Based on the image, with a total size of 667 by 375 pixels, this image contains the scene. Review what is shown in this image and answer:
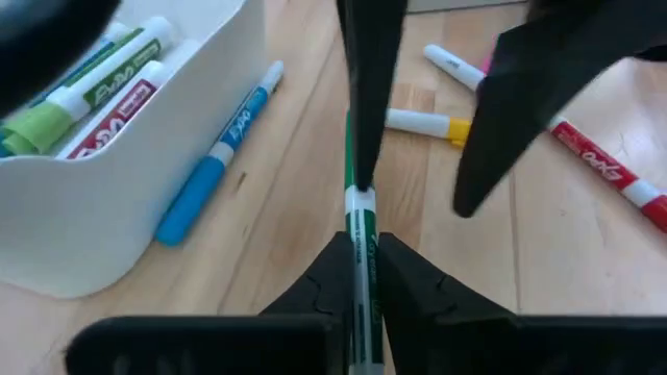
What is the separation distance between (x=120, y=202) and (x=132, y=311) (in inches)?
1.83

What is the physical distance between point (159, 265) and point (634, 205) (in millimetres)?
239

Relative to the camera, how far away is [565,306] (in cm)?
14.5

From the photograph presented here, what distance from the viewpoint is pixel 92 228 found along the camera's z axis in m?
0.116

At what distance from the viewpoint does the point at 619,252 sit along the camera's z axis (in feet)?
0.528

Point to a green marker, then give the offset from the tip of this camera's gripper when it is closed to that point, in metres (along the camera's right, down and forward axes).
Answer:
(360, 213), offset (-0.002, -0.012, 0.004)

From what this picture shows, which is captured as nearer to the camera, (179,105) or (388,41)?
(388,41)

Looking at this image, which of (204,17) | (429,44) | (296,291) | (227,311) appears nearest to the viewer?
(296,291)

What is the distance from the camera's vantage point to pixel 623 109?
223 mm

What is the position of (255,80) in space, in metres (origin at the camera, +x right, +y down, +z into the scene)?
(-0.049, -0.068, 0.208)

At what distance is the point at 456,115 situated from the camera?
212mm

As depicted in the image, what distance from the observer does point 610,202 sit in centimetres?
17.8

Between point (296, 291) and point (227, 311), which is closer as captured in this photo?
point (296, 291)

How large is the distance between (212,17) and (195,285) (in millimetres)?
179

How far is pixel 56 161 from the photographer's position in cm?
9.3

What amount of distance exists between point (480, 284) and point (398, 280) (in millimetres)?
90

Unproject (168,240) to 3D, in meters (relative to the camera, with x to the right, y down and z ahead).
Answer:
(-0.074, 0.022, 0.148)

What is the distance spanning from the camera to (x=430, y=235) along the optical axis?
16.2cm
